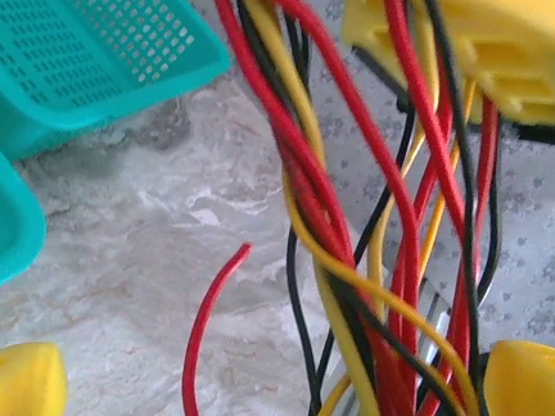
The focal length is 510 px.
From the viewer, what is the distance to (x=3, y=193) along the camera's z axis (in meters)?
0.260

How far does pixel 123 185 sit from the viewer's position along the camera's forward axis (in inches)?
18.10

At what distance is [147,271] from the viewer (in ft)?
1.400

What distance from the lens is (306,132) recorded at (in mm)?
92

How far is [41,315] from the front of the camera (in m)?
0.347

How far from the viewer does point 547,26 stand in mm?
77

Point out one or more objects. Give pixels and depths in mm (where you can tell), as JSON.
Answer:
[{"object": "cables", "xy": [303, 173]}, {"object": "teal baskets", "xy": [43, 12], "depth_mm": 504}]

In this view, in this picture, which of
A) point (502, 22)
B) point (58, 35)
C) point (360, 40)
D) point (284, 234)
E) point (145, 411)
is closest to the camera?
point (502, 22)

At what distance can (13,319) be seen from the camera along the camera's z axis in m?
0.332

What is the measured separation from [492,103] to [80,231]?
360mm

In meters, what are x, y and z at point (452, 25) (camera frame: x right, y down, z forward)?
(0.029, -0.031, 0.083)

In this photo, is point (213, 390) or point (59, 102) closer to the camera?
point (213, 390)

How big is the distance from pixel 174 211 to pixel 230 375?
0.160 m

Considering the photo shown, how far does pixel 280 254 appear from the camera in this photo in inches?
22.10

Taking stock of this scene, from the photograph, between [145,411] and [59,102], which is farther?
[59,102]

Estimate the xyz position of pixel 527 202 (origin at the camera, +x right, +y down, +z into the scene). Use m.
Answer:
(0.329, -0.008, 0.667)

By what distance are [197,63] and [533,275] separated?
1.734ft

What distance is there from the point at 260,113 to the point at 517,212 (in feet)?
1.218
